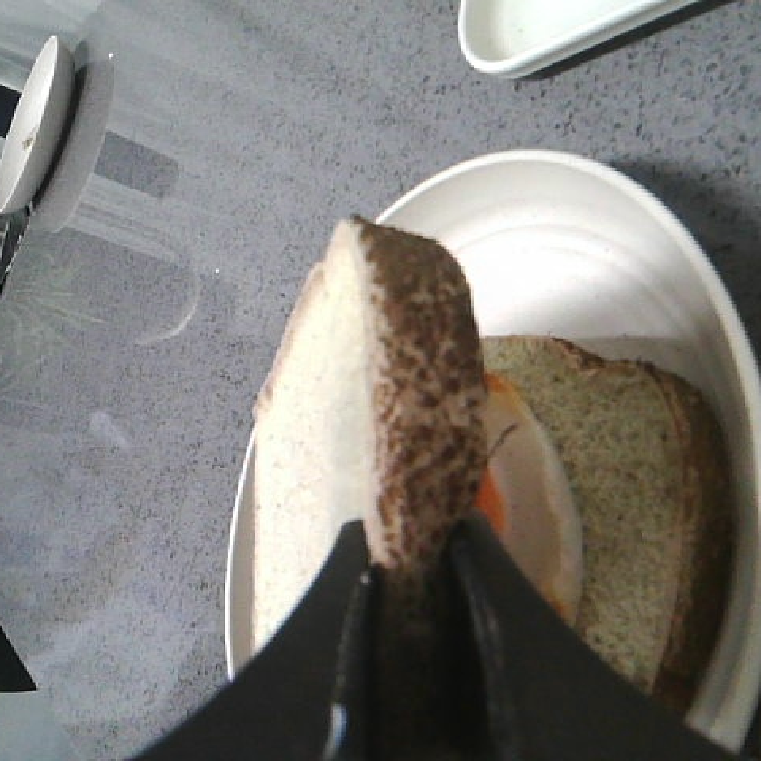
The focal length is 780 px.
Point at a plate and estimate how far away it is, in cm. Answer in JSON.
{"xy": [566, 249], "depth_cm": 21.3}
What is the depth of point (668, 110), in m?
0.21
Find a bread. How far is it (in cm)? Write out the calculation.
Pixel: (634, 432)
Edges: (586, 352), (698, 675)
Apparent size = sqrt((698 - 586)^2 + (675 - 352)^2) = 342 px
True size ≈ 7.1 cm
Distance from the camera = focal length * true size / apparent size = 780 * 7.1 / 342 = 16.2 cm
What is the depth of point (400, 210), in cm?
24.9
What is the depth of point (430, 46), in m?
0.32
